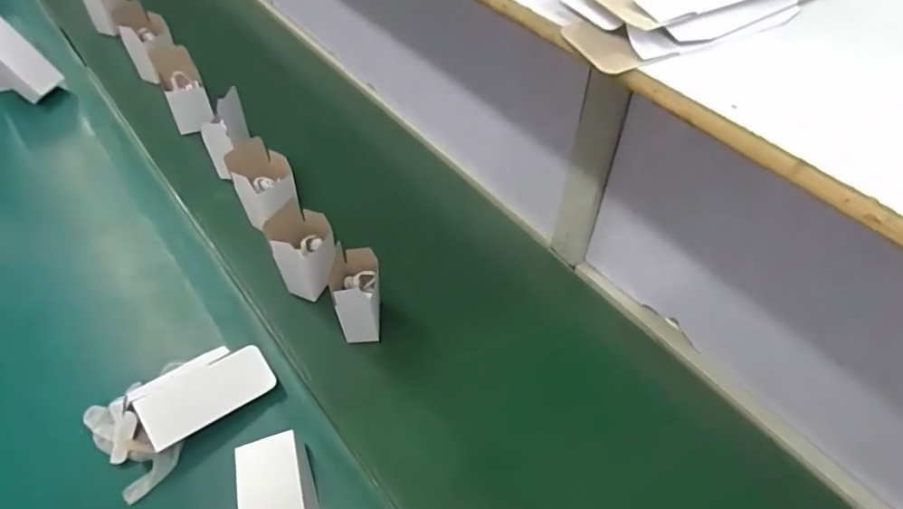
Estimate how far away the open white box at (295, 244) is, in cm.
74.3
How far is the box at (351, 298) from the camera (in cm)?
71.2
